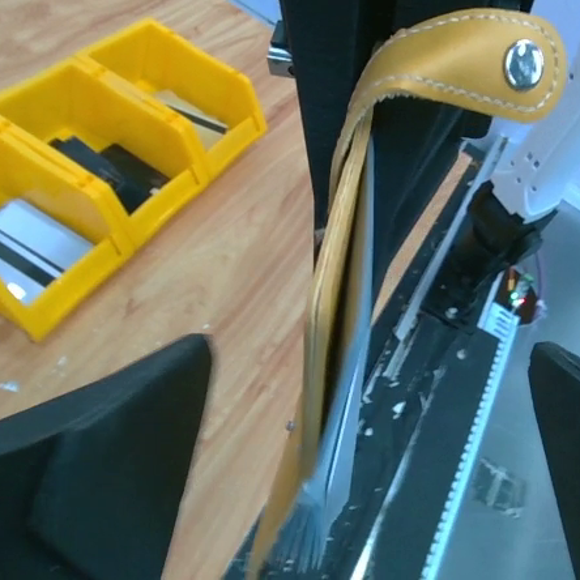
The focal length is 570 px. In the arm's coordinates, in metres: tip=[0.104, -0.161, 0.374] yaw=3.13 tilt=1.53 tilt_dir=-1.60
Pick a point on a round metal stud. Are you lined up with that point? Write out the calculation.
Round metal stud: at (523, 56)
Where the gripper would land if it went straight down: (207, 571)
Gap right in the picture ~ 0.009 m
Gap up in the picture ~ 0.030 m
Picture right, in the arm's axes = (cos(yaw), sin(yaw)) = (cos(3.13), sin(3.13)) = (-1.000, 0.012)
Picture up, in the arm's axes = (-sin(yaw), cos(yaw)) = (-0.012, -1.000)
Move = gap right * picture right + gap up * picture up = 0.009 * (-1.000, 0.012) + 0.030 * (-0.012, -1.000) = (-0.009, -0.030) m
Goal = tip + move = (0.104, -0.161) + (-0.009, -0.030) = (0.095, -0.191) m
Distance to move = sqrt((-0.009)**2 + (-0.030)**2) = 0.031 m
Lined up (within 0.02 m)? 0.031 >= 0.02, so no
